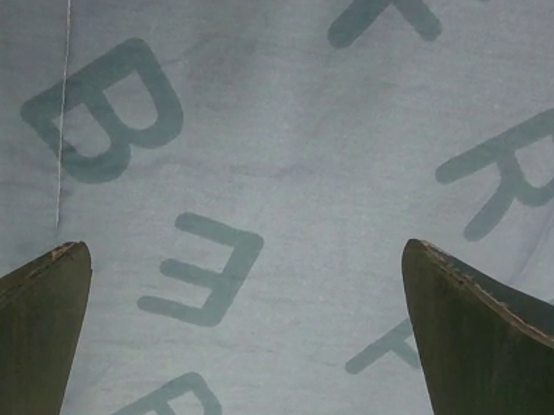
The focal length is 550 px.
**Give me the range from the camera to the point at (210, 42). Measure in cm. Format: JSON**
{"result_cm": 19.9}

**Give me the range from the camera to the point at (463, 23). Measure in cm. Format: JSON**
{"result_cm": 21.1}

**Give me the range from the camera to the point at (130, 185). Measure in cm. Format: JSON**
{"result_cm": 22.3}

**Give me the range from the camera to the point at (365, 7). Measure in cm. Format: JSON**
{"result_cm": 20.2}

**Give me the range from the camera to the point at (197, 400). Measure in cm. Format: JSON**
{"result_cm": 29.4}

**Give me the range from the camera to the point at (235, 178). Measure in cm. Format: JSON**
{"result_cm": 23.0}

